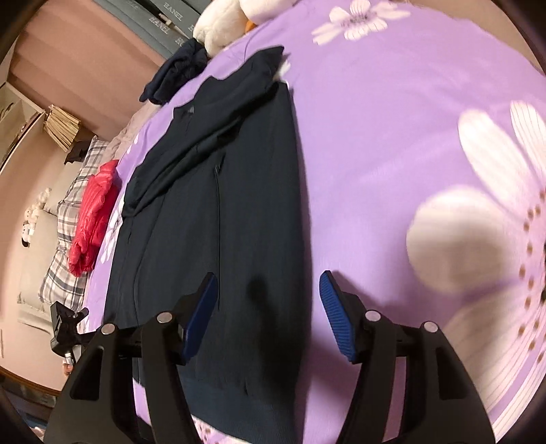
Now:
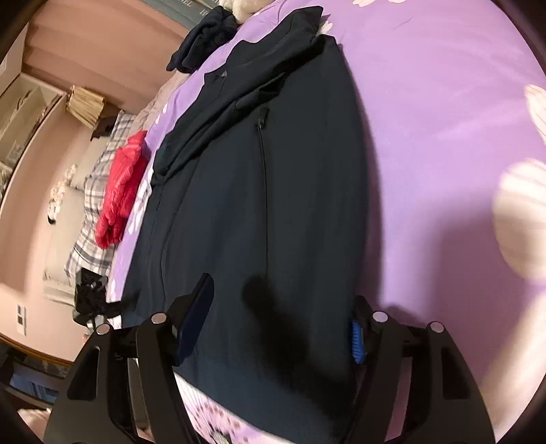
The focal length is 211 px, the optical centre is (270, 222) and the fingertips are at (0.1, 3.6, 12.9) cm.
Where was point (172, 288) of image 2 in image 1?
[144, 314]
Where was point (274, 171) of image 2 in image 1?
[225, 214]
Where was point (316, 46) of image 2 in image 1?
[270, 92]
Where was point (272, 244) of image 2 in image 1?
[222, 278]
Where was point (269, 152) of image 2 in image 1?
[223, 196]
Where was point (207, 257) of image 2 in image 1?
[172, 288]
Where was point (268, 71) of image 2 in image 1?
[226, 116]
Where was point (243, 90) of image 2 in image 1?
[205, 133]
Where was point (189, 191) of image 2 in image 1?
[156, 226]
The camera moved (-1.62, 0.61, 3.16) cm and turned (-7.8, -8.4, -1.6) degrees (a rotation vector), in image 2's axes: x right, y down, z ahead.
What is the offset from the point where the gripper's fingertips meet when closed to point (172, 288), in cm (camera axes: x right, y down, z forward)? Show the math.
Match in image 1: (144, 314)
Lens distortion: too large to triangulate
Depth by eye ~ 22.2 cm
Right of the camera ~ -11.7 cm
Down from the camera ~ 7.8 cm
Offset = (right, down, depth) - fingertips = (-11.7, 7.8, 22.2) - (0.1, 3.6, 12.9) = (-11.8, 4.2, 9.3) cm
Between the fingers? no
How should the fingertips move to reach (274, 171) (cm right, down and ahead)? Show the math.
Match in image 1: (225, 214)
Lens distortion: small
With the camera's turn undone = (225, 214) rotated by (7.8, 8.4, 1.6) degrees = (257, 184)
Disparity in x = 257 - 274 = -17 px
Pixels from centre = 257 - 270 = -13 px
Depth = (focal length * move right - pixels from centre * move ahead) / disparity = (211 * (-1.62) - (-13) * 3.16) / (-17) = (-341.82 - (-41.08)) / (-17) = -300.74 / (-17) = 17.7 cm
Right of the camera = (x - centre x) * depth / focal length = (274 - 270) * 17.7 / 211 = 0.3 cm
Down from the camera = (y - centre y) * depth / focal length = (171 - 222) * 17.7 / 211 = -4.3 cm
Offset = (right, down, depth) - fingertips = (0.3, -4.3, 17.7) - (0.1, 3.6, 12.9) = (0.2, -7.9, 4.8) cm
Between the fingers? no
